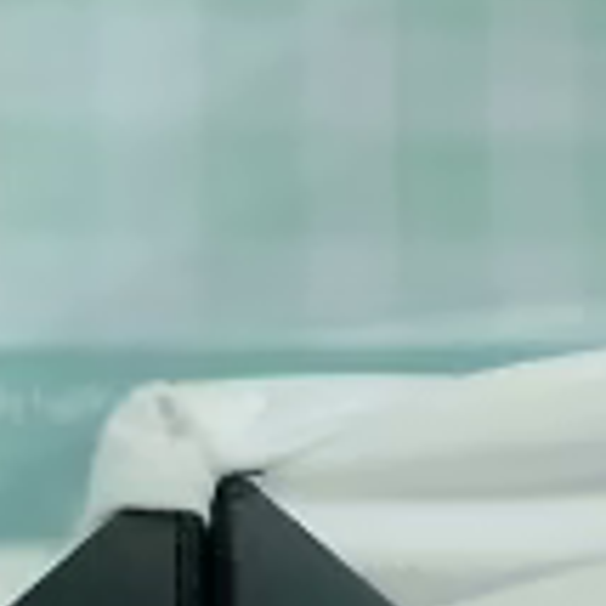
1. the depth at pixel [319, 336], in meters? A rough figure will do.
0.50 m.
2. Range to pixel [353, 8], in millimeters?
513 mm.
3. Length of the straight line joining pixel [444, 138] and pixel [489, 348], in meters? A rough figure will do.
0.08 m.
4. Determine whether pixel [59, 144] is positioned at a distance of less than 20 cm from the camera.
No.
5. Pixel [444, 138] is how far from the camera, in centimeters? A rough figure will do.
52 cm.
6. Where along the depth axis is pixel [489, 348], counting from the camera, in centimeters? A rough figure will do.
52 cm.
